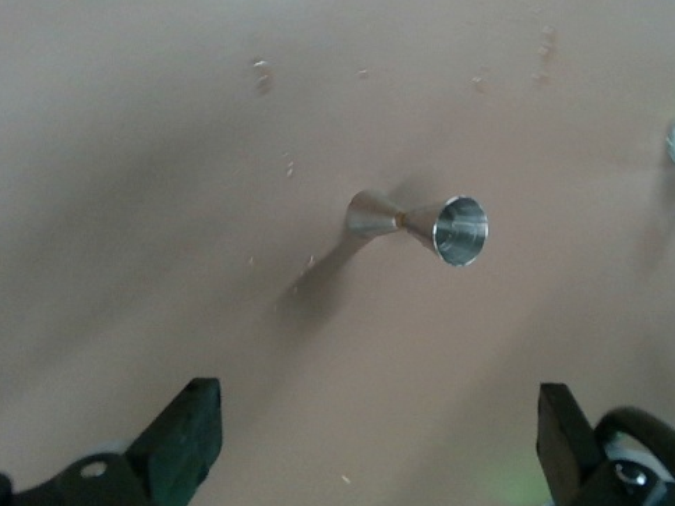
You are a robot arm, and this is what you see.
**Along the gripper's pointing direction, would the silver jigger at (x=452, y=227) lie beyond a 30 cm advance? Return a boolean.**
false

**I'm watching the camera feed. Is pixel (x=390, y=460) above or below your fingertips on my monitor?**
below

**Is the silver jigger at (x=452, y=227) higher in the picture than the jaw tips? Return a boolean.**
true

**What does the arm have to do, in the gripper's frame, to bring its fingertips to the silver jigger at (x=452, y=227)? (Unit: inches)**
1.4 right, 1.1 up, 8.5 forward

